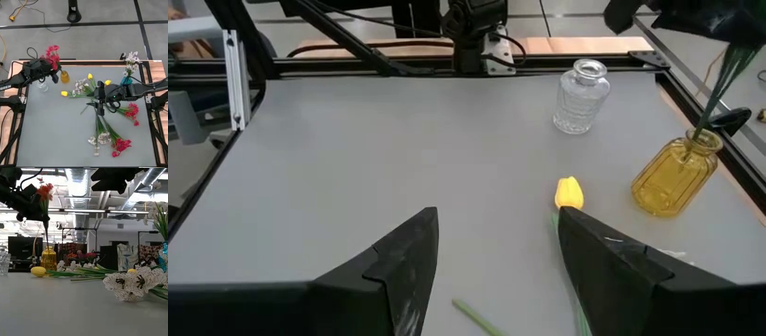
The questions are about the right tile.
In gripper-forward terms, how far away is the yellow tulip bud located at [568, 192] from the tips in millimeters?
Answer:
238 millimetres
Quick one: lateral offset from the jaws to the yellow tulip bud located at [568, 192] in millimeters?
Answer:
108 millimetres to the right
